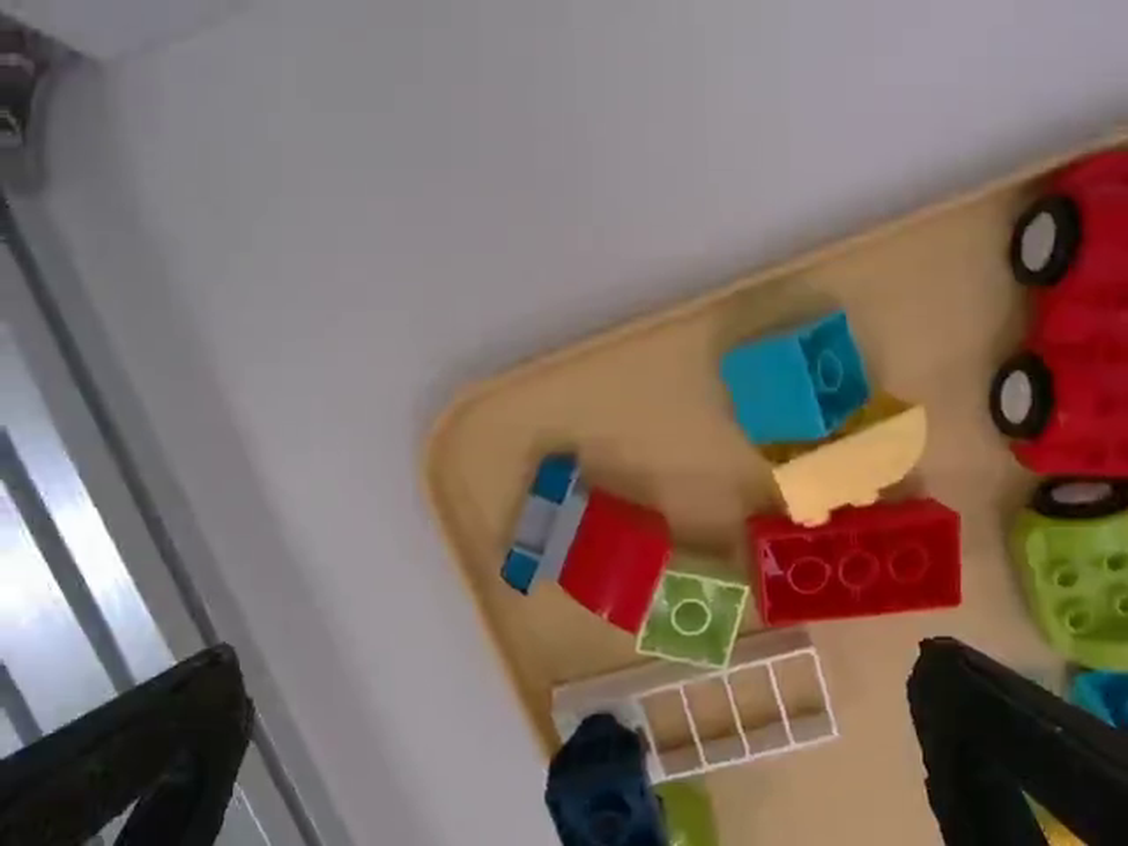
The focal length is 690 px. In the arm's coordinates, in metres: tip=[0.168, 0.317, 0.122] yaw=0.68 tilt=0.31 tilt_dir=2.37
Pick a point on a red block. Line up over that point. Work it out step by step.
Red block: pixel (887, 556)
Going straight down, the gripper lands at: (598, 459)
Gap right in the image ~ 0.097 m
Gap up in the image ~ -0.030 m
Image right, in the arm's axes = (cos(yaw), sin(yaw)) = (cos(0.68), sin(0.68)) = (0.778, 0.629)
Image up, in the arm's axes = (-sin(yaw), cos(yaw)) = (-0.629, 0.778)
Move = gap right * image right + gap up * image up = 0.097 * (0.778, 0.629) + (-0.030) * (-0.629, 0.778) = (0.094, 0.038) m
New position = tip + move = (0.168, 0.317) + (0.094, 0.038) = (0.262, 0.355) m
Distance to move = sqrt(0.094**2 + 0.038**2) = 0.101 m
Lined up already (within 0.02 m)? 0.101 >= 0.02, so no
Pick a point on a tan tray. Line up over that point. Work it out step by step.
Tan tray: pixel (631, 397)
Going straight down, the gripper lands at: (598, 459)
Gap right in the image ~ 0.012 m
Gap up in the image ~ 0.023 m
Image right, in the arm's axes = (cos(yaw), sin(yaw)) = (cos(0.68), sin(0.68)) = (0.778, 0.629)
Image up, in the arm's axes = (-sin(yaw), cos(yaw)) = (-0.629, 0.778)
Move = gap right * image right + gap up * image up = 0.012 * (0.778, 0.629) + 0.023 * (-0.629, 0.778) = (-0.005, 0.025) m
New position = tip + move = (0.168, 0.317) + (-0.005, 0.025) = (0.163, 0.342) m
Distance to move = sqrt((-0.005)**2 + 0.025**2) = 0.025 m
Lined up already (within 0.02 m)? 0.025 >= 0.02, so no
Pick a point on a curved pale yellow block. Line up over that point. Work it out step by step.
Curved pale yellow block: pixel (871, 453)
Going straight down, the gripper lands at: (598, 459)
Gap right in the image ~ 0.085 m
Gap up in the image ~ 0.008 m
Image right, in the arm's axes = (cos(yaw), sin(yaw)) = (cos(0.68), sin(0.68)) = (0.778, 0.629)
Image up, in the arm's axes = (-sin(yaw), cos(yaw)) = (-0.629, 0.778)
Move = gap right * image right + gap up * image up = 0.085 * (0.778, 0.629) + 0.008 * (-0.629, 0.778) = (0.061, 0.060) m
New position = tip + move = (0.168, 0.317) + (0.061, 0.060) = (0.229, 0.377) m
Distance to move = sqrt(0.061**2 + 0.060**2) = 0.086 m
Lined up already (within 0.02 m)? 0.086 >= 0.02, so no
